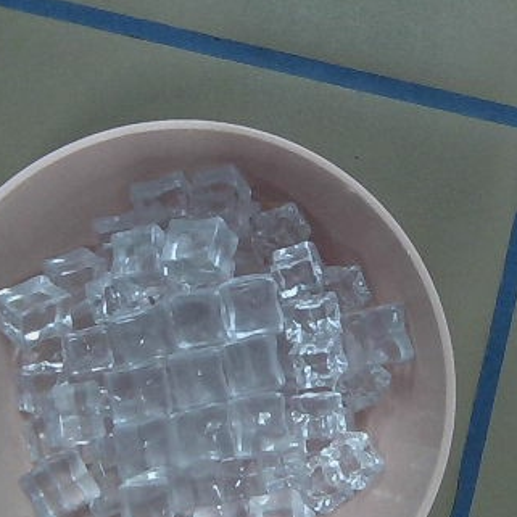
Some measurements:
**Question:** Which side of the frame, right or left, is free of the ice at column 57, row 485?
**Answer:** right

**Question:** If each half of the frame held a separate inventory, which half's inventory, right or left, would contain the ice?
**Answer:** left

